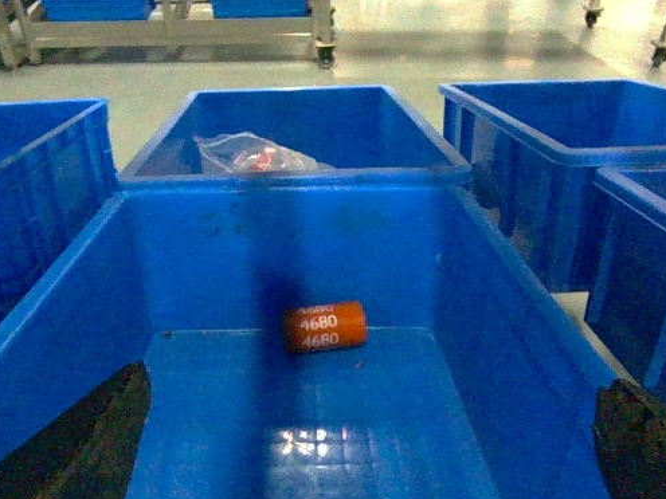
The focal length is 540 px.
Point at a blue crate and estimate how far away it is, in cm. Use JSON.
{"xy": [484, 476], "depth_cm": 40.6}
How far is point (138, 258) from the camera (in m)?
0.526
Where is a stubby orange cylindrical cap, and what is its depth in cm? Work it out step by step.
Position in the image: (328, 326)
Edge pixels: (285, 332), (365, 322)
Span in the image = sqrt((365 - 285)**2 + (332 - 322)**2) = 81 px
Real span ~ 7.9 cm
Distance from the camera = focal length * real span / span in the image = 540 * 7.9 / 81 = 52.7 cm
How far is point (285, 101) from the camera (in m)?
0.927
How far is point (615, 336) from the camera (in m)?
0.543
